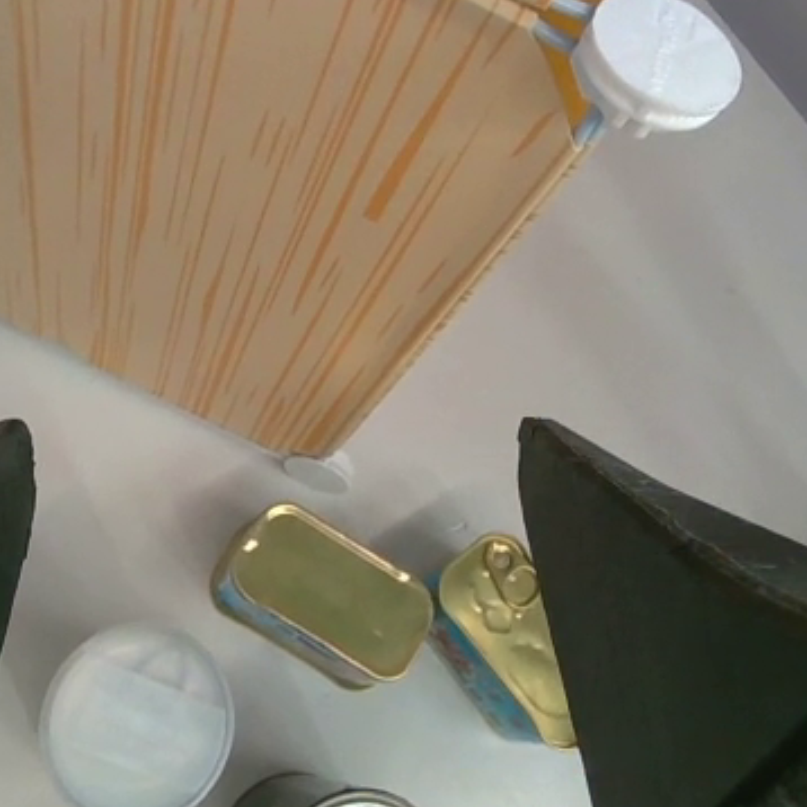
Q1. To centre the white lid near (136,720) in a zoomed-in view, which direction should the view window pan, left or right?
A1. left

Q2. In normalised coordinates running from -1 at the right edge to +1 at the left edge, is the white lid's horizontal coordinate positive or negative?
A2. positive

